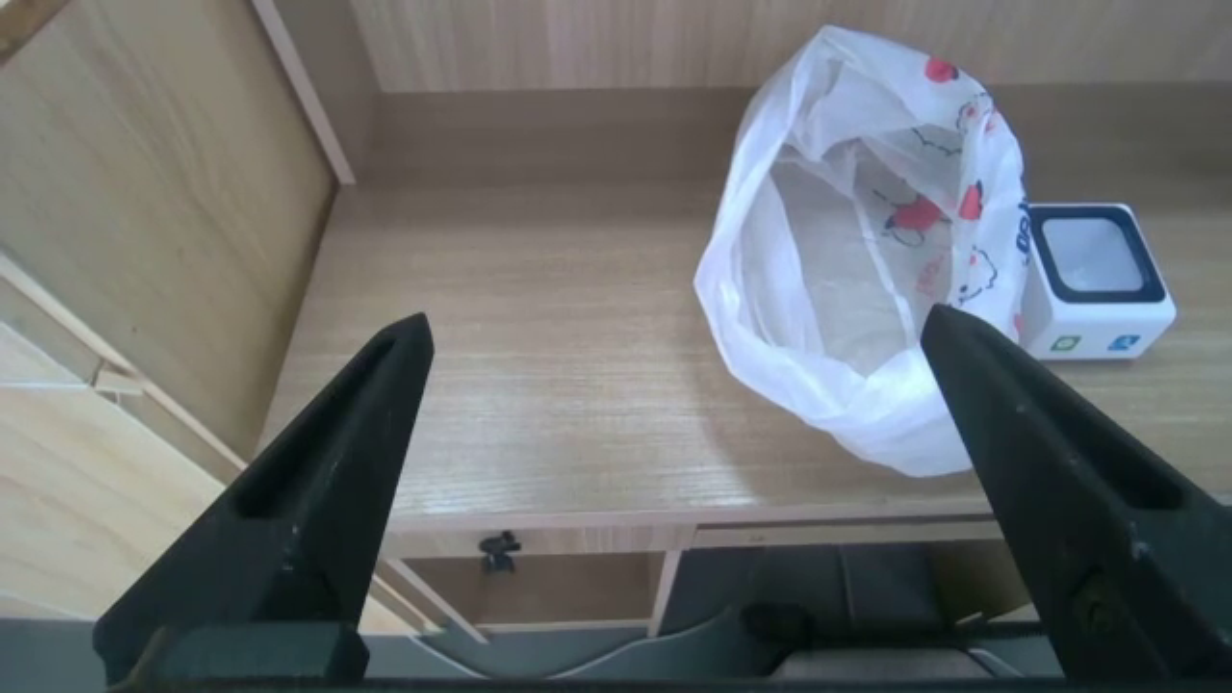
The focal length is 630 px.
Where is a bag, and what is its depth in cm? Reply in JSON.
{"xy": [869, 289], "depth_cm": 53.2}
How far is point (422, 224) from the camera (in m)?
0.569
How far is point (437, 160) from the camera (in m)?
0.617
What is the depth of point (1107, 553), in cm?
7.8
